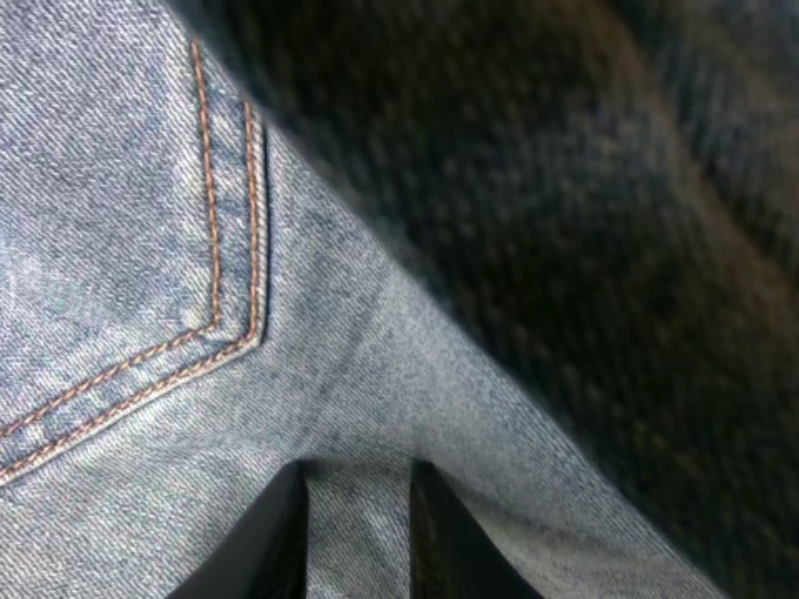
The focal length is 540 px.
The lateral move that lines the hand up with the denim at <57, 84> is 5.1 centimeters left.
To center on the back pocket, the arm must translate left.
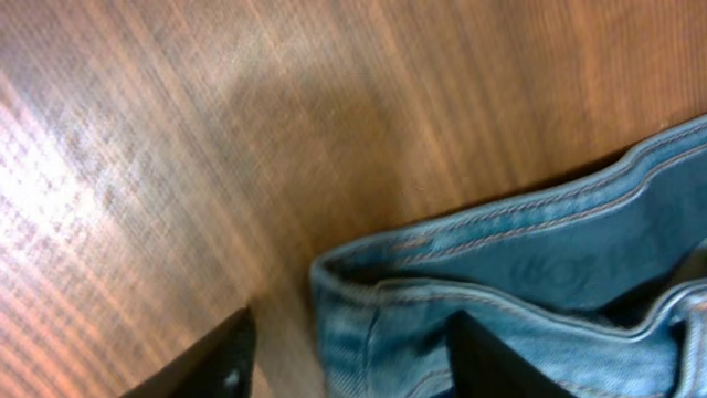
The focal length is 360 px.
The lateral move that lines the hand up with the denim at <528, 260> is 5.4 centimeters right.
